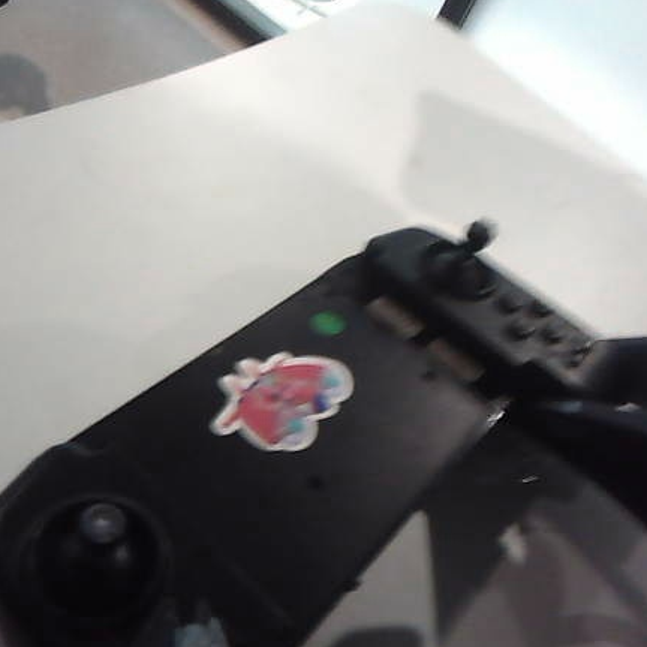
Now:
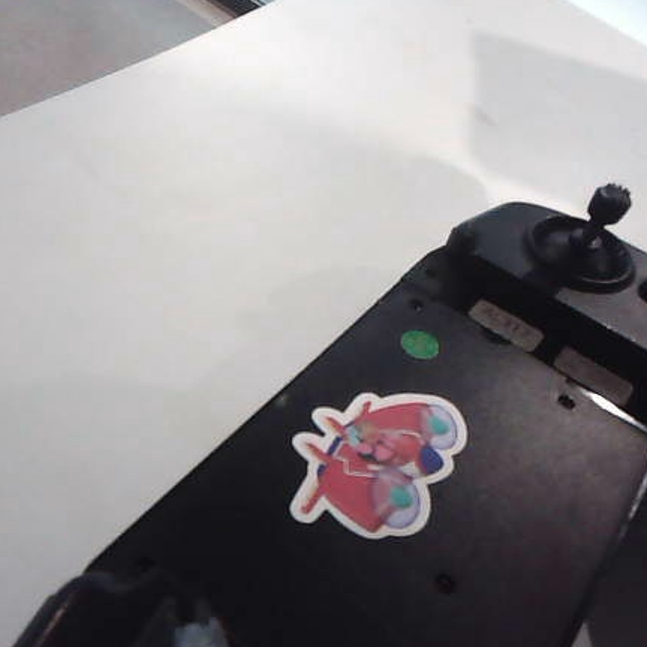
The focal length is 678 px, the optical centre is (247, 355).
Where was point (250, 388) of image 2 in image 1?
[198, 347]
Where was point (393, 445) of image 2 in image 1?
[295, 390]
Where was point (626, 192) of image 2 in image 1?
[494, 227]
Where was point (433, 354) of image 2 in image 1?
[337, 331]
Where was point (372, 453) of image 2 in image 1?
[279, 394]
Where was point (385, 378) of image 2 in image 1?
[298, 344]
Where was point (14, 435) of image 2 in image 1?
[11, 357]
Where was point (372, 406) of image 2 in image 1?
[284, 363]
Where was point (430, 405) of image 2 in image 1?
[328, 366]
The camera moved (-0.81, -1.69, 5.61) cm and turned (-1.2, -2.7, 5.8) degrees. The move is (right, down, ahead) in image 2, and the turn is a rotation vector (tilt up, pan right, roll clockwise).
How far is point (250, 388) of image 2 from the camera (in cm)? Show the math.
Same point in image 1: (198, 347)
Lens distortion: small
Without the rotation = (198, 347) rotated by (1.2, 2.7, -5.8) degrees = (229, 336)
Disparity in y = 336 - 388 = -52 px
Pixels from centre = 336 - 355 = -19 px
Depth = (focal length * move down - pixels from centre * move ahead) / disparity = (678 * (-1.69) - (-19) * 5.61) / (-52) = (-1145.82 - (-106.59)) / (-52) = -1039.23 / (-52) = 20.0 cm
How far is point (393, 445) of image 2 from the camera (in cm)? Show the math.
Same point in image 1: (295, 390)
Lens distortion: small
Without the rotation = (295, 390) rotated by (1.2, 2.7, -5.8) degrees = (330, 369)
Disparity in y = 369 - 445 = -76 px
Pixels from centre = 369 - 355 = 14 px
Depth = (focal length * move down - pixels from centre * move ahead) / disparity = (678 * (-1.69) - 14 * 5.61) / (-76) = (-1145.82 - 78.54) / (-76) = -1224.36 / (-76) = 16.1 cm
